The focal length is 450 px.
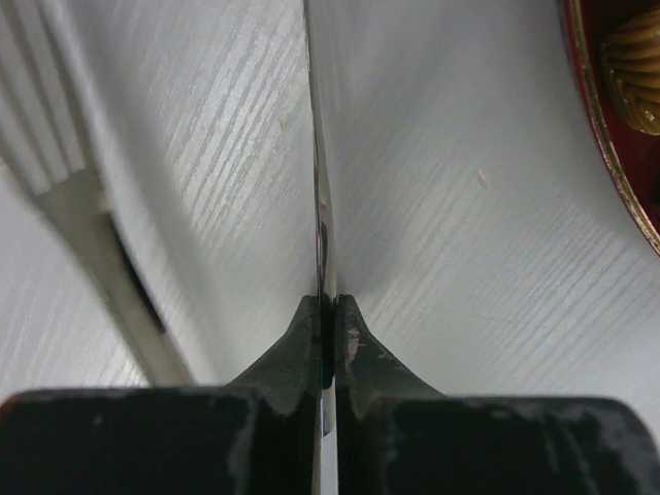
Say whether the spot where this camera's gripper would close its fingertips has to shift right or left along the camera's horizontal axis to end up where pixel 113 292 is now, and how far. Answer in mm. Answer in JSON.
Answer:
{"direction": "left", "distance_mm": 75}

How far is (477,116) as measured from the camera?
4.94 inches

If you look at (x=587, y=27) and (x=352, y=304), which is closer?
(x=587, y=27)

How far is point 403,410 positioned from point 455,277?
120 mm

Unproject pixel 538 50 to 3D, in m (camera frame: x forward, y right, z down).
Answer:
(0.118, 0.056, -0.053)

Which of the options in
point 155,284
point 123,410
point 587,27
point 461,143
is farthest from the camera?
point 155,284

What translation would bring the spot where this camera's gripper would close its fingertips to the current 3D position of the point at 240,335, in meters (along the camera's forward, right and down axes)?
(0.011, -0.032, 0.013)

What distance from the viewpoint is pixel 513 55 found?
0.118 metres

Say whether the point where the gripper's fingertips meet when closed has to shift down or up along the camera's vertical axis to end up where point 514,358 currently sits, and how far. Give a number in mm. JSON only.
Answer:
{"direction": "down", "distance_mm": 21}

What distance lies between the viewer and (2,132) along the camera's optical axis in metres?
0.132

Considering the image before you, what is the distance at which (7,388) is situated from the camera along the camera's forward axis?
0.573 ft

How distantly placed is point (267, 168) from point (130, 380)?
0.101m

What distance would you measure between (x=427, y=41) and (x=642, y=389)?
0.491ft

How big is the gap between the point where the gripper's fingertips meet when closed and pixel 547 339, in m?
0.079

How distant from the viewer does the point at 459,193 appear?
135 millimetres

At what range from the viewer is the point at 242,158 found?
0.133 meters

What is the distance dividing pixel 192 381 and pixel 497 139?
137mm

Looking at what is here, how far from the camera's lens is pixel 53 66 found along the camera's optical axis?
0.124 meters

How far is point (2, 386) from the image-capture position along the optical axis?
174 millimetres

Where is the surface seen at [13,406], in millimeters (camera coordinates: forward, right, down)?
(34, -24, 12)

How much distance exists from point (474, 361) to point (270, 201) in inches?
3.68

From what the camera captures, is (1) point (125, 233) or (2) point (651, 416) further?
(2) point (651, 416)

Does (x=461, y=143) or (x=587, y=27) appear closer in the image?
(x=587, y=27)

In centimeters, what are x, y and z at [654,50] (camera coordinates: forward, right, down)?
(9.3, 6.9, -4.2)

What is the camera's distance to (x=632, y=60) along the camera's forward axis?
0.099 m

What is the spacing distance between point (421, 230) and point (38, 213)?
12.2 centimetres

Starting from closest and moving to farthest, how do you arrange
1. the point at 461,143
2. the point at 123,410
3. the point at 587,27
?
the point at 123,410 → the point at 587,27 → the point at 461,143
